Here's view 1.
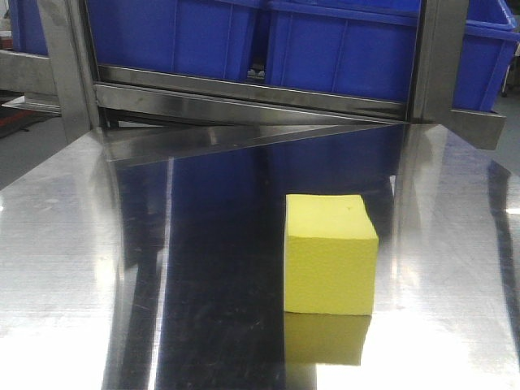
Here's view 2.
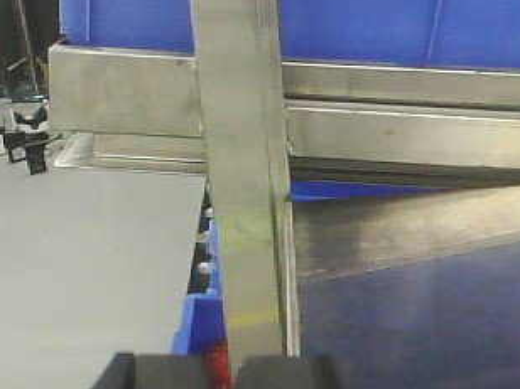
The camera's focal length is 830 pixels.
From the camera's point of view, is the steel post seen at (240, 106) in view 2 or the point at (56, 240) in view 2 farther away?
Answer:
The point at (56, 240) in view 2.
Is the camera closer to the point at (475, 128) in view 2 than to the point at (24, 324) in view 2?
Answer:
Yes.
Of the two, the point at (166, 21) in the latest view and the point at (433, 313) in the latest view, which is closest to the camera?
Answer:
The point at (433, 313) in the latest view.
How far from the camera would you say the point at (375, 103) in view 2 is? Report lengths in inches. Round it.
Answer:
Approximately 26 in.
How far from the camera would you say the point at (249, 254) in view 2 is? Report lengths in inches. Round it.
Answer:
Approximately 26 in.
